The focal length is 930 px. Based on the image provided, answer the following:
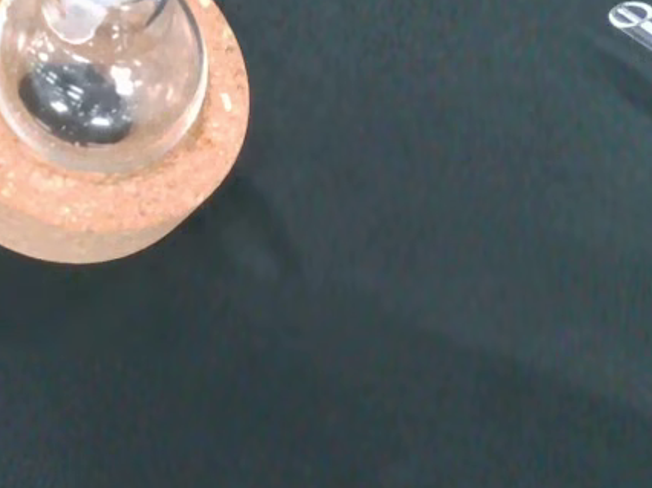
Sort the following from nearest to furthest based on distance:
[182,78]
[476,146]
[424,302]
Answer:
[182,78] → [424,302] → [476,146]

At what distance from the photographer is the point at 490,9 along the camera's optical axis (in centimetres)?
31.8

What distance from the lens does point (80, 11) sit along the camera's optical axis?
0.616 ft

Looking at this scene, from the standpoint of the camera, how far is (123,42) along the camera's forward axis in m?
0.20

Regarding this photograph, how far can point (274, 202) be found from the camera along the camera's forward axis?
26.1cm

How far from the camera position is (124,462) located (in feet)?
0.73

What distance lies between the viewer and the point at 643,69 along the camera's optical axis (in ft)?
1.12

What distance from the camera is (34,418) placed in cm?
21.7

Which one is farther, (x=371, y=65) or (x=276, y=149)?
(x=371, y=65)

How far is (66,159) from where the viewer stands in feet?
0.68

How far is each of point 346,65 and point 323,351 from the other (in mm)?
89

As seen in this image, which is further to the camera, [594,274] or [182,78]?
[594,274]

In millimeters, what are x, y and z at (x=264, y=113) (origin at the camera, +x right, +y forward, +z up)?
(-18, 268, 38)

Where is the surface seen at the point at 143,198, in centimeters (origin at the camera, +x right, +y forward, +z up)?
(-4.2, 21.2, 1.1)

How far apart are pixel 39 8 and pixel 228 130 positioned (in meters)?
0.05

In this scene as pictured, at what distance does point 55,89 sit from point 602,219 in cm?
18.8

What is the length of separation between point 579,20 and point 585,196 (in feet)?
0.22

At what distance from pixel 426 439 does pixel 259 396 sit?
51 mm

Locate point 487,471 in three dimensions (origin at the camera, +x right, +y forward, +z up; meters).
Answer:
(0.045, 0.269, -0.064)

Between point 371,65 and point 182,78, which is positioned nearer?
point 182,78

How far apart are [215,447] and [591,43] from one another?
0.20 m

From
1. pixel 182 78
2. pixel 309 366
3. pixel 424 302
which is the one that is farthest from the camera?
pixel 424 302

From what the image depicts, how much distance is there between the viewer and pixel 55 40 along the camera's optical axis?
0.647 feet
